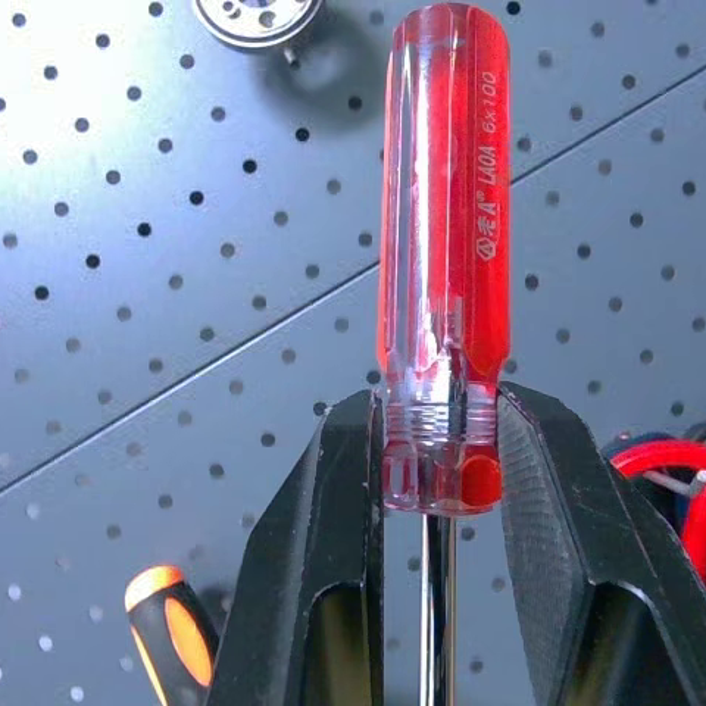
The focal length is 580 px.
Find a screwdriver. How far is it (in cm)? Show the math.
Location: (444, 334)
Opposite edges: (378, 354), (508, 354)
Apparent span = 508 − 378 = 130 px
Actual span ≈ 2.4 cm
Depth = focal length × actual span ÷ apparent span = 580 × 2.4 ÷ 130 = 10.7 cm
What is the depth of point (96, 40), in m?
0.248
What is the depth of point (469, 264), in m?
0.104
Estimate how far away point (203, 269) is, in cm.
24.9
